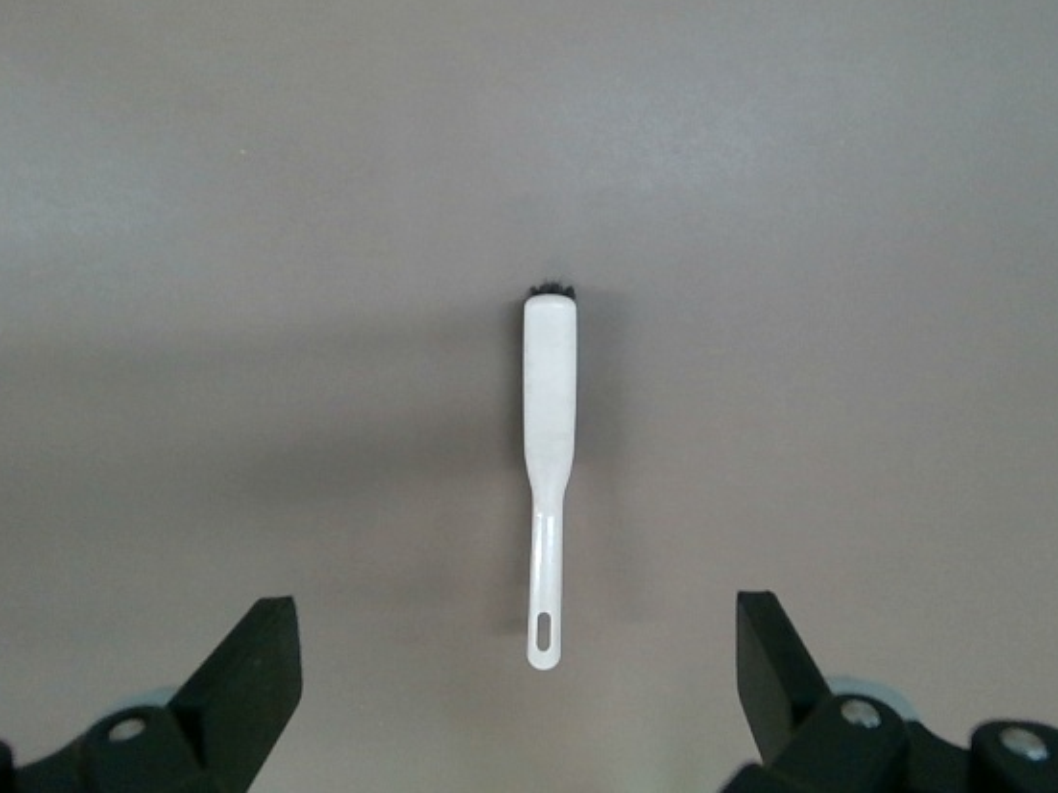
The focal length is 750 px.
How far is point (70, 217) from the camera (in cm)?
57.4
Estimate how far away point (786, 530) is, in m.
0.62
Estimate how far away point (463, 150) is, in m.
0.56
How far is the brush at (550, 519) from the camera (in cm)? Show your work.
Real size ≈ 28.8 cm
Endpoints: (550, 292), (550, 669)
Apparent size = 669 - 292 = 377 px
Distance = focal length × real size / apparent size = 750 × 28.8 / 377 = 57.3 cm
